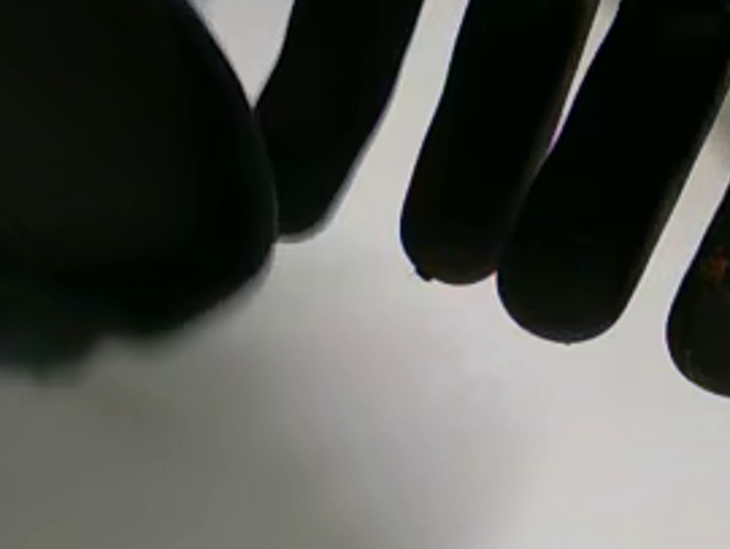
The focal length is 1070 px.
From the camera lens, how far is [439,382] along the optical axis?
0.861 feet

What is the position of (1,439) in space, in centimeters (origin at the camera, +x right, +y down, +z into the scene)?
(-5.8, 2.6, 17.0)

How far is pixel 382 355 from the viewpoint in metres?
0.253

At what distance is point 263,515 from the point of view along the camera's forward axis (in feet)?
0.645

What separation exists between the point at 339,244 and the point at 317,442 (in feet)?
0.211

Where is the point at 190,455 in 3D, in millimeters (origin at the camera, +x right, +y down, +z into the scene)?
(-32, 33, 194)

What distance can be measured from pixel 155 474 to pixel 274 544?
1.02 inches

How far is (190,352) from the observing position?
210mm

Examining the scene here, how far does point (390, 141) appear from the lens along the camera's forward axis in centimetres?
32.0

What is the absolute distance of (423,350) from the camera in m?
0.266

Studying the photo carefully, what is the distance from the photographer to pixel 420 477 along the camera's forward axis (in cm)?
23.5

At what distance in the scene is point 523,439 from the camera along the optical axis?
27.2 cm

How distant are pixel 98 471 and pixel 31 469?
1.2cm

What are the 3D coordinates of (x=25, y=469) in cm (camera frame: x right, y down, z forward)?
(-5.4, 3.1, 17.0)

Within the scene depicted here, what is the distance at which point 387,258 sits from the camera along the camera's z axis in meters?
0.281
